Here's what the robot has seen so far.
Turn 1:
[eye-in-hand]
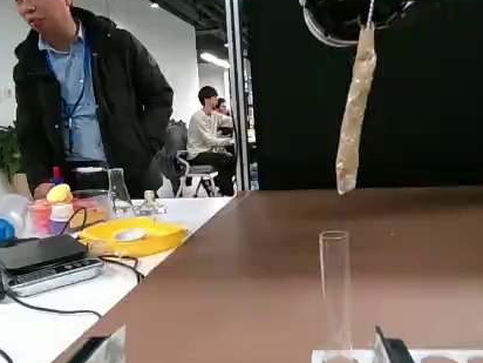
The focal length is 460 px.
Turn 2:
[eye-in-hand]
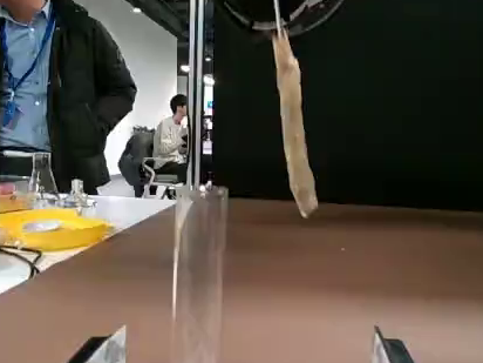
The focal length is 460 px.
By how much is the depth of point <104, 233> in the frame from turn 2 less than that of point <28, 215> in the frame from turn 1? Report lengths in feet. 0.8ft
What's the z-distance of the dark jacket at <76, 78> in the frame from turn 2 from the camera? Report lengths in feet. ~4.5ft
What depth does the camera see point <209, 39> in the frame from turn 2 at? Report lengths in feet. ~4.4ft
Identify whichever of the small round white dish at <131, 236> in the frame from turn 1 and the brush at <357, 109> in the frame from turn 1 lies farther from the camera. The small round white dish
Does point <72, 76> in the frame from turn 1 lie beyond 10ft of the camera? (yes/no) No
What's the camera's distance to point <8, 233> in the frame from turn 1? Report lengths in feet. ~3.1ft
